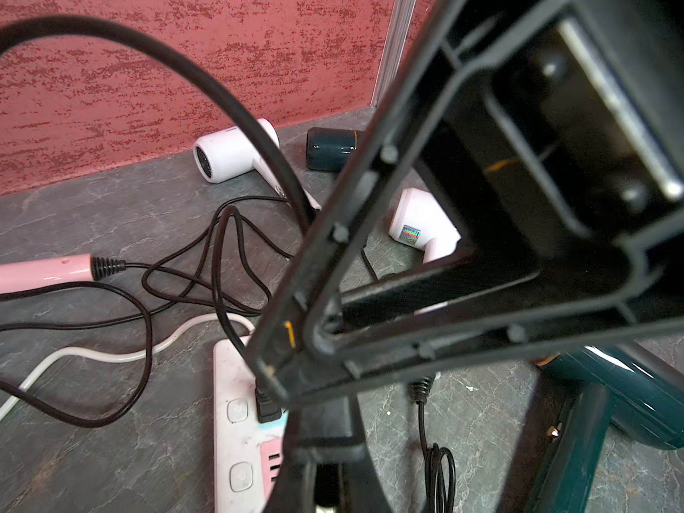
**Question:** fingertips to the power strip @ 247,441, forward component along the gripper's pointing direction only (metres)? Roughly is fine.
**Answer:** Looks like 0.08 metres.

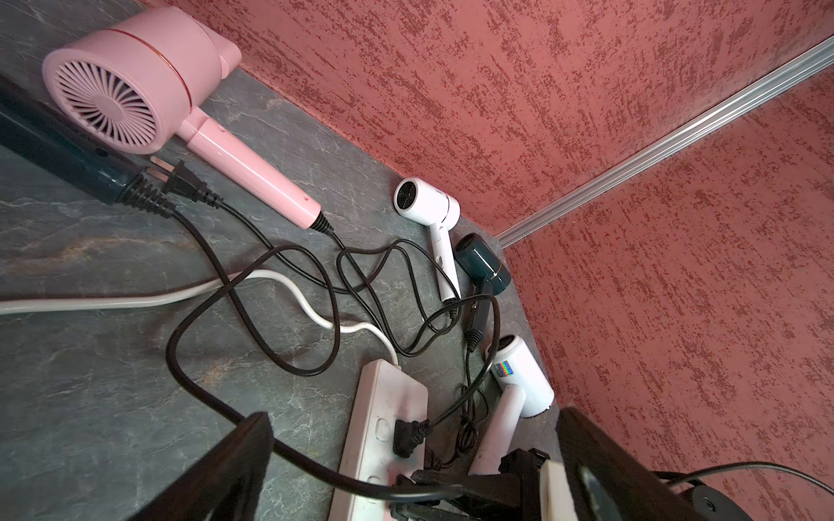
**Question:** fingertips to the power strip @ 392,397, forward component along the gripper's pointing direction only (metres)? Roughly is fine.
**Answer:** Looks like 0.14 metres.

